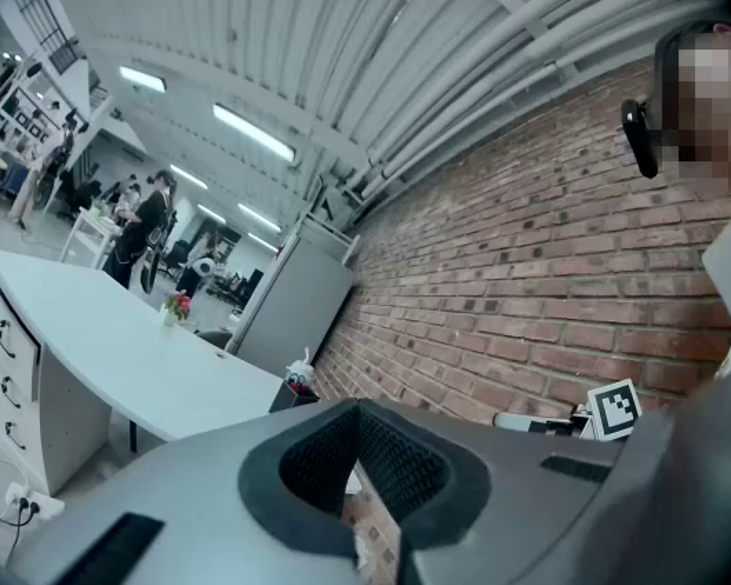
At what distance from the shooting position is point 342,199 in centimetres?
267.6

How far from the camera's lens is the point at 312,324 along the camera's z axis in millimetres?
1414

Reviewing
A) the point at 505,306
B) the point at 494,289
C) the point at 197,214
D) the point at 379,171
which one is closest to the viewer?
the point at 505,306

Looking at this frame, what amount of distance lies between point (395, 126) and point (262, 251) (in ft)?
12.424

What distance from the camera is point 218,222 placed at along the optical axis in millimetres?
4056

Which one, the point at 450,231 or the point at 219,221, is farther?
the point at 219,221

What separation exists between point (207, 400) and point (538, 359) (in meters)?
0.830

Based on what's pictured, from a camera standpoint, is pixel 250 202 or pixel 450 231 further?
pixel 250 202

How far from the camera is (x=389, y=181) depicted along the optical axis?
188.2cm

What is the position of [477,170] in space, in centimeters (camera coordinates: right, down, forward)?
(64.0, -69.1, 101.4)

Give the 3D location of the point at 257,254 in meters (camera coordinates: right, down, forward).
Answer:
(-2.429, -0.868, 4.311)

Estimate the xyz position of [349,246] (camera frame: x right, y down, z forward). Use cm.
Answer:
(-16.4, -48.8, 215.5)

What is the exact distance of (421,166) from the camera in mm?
1963

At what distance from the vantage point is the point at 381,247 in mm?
1667

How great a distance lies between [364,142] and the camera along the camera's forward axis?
2062mm

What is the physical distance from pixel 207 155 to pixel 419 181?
14.900 ft

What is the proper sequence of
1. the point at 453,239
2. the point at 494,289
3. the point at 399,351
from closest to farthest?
the point at 494,289
the point at 399,351
the point at 453,239

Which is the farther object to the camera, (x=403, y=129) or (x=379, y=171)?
(x=379, y=171)

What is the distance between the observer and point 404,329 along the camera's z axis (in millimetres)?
879

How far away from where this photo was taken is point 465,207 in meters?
0.954

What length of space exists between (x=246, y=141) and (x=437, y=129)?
3131mm

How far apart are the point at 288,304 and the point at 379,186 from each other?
1.522 meters

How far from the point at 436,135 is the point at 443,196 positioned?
2.043ft
